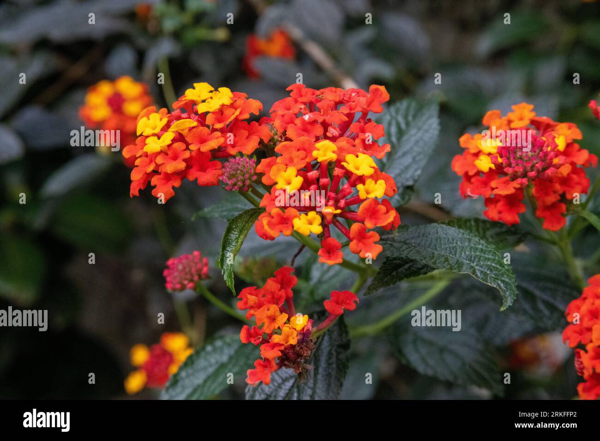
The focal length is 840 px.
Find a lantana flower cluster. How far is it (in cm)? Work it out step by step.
Position in the image: (327, 170)
Edge pixels: (323, 89), (332, 264)
Size in pixels = √((332 − 323)² + (264 − 89)²) = 175 px
True size ≈ 3.6 cm
Depth = focal length × true size / size in pixels = 840 × 3.6 / 175 = 17.3 cm
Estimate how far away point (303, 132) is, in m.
0.174
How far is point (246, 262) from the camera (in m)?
0.217
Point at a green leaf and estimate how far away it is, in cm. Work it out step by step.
Position in the image: (452, 255)
Edge pixels: (381, 235), (513, 277)
Size in pixels = √((513 − 381)² + (277 − 235)²) = 139 px
True size ≈ 2.9 cm
Depth = focal length × true size / size in pixels = 840 × 2.9 / 139 = 17.5 cm
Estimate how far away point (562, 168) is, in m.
0.185
